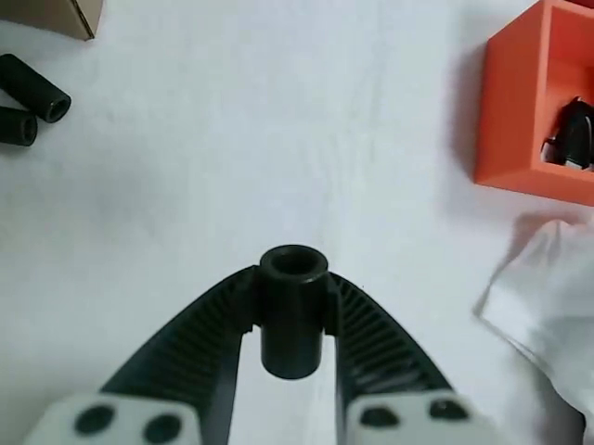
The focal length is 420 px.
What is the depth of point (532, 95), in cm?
22.9
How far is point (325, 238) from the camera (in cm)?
24.4
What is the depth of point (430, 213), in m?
0.258
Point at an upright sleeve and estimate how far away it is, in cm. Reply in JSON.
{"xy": [293, 315], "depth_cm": 12.1}
